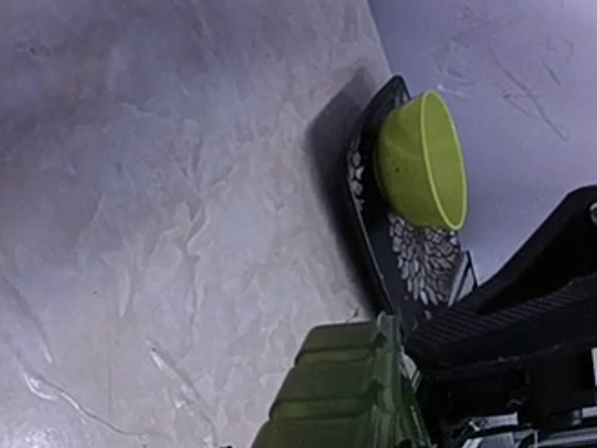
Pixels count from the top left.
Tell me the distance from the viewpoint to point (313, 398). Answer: 9.7 cm or so.
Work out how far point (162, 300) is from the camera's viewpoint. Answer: It's 27.3 cm away.
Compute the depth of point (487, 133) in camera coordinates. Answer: About 69.1 cm.
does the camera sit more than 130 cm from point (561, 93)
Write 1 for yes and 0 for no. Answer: 0
